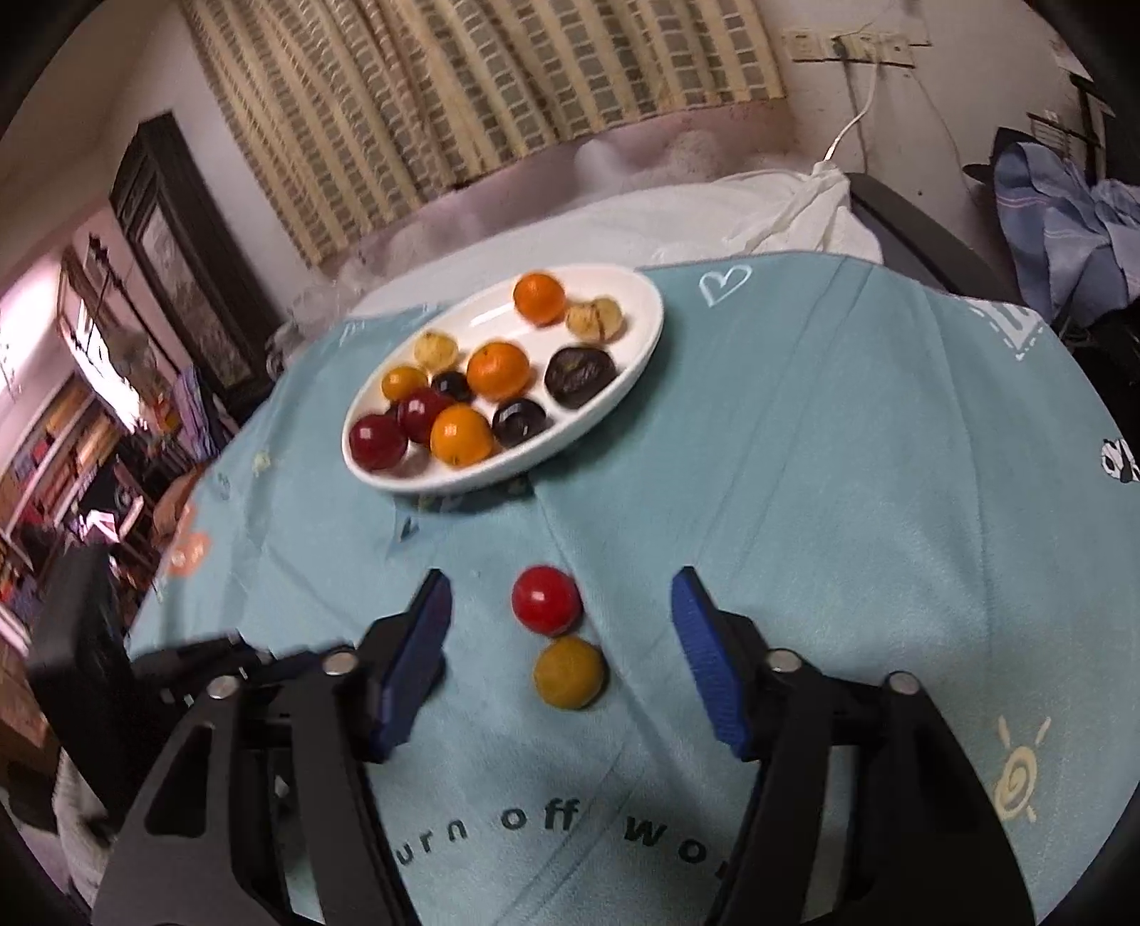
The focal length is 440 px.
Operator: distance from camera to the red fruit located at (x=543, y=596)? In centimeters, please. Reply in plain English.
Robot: Measured from the camera, the red fruit located at (x=543, y=596) is 17.1 cm away.
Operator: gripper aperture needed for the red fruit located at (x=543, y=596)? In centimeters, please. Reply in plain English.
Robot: The red fruit located at (x=543, y=596) has a width of 3.0 cm.
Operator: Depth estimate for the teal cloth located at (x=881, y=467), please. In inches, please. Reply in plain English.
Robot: Relative to the camera, the teal cloth located at (x=881, y=467) sits at a depth of 5.7 in.
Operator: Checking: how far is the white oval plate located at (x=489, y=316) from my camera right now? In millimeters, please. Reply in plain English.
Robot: The z-distance from the camera to the white oval plate located at (x=489, y=316) is 399 mm.
